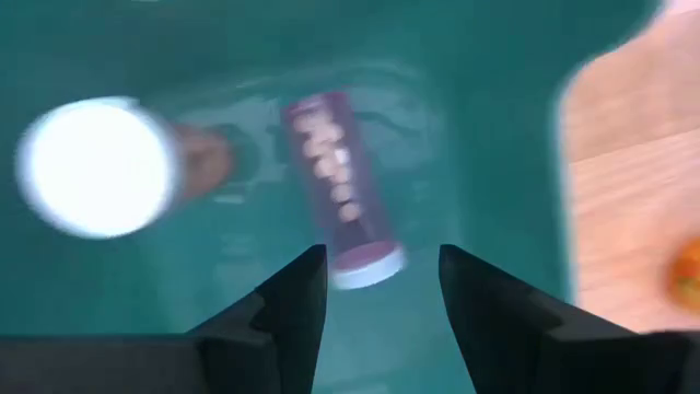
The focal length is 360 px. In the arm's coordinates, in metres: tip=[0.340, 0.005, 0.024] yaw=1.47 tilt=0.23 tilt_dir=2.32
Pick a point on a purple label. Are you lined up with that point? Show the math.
Purple label: pixel (340, 197)
Where the gripper would land: (366, 234)
Gap right in the image ≈ -0.011 m
Gap up in the image ≈ 0.016 m
Image right, in the arm's axes = (cos(yaw), sin(yaw)) = (cos(1.47), sin(1.47)) = (0.101, 0.995)
Image up, in the arm's axes = (-sin(yaw), cos(yaw)) = (-0.995, 0.101)
Move = gap right × image right + gap up × image up = -0.011 × (0.101, 0.995) + 0.016 × (-0.995, 0.101) = (-0.017, -0.009) m
Target = tip + move = (0.340, 0.005) + (-0.017, -0.009) = (0.323, -0.004) m
Length of the move = √((-0.017)² + (-0.009)²) = 0.019 m
Lined up (within 0.02 m)? 0.019 < 0.02, so yes
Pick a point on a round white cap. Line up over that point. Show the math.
Round white cap: pixel (96, 167)
Where the gripper would land: (366, 234)
Gap right in the image ≈ -0.065 m
Gap up in the image ≈ 0.033 m
Image right, in the arm's axes = (cos(yaw), sin(yaw)) = (cos(1.47), sin(1.47)) = (0.101, 0.995)
Image up, in the arm's axes = (-sin(yaw), cos(yaw)) = (-0.995, 0.101)
Move = gap right × image right + gap up × image up = -0.065 × (0.101, 0.995) + 0.033 × (-0.995, 0.101) = (-0.039, -0.061) m
Target = tip + move = (0.340, 0.005) + (-0.039, -0.061) = (0.301, -0.056) m
Length of the move = √((-0.039)² + (-0.061)²) = 0.072 m
Lined up to begin with (within 0.02 m)? 0.072 ≥ 0.02, so no
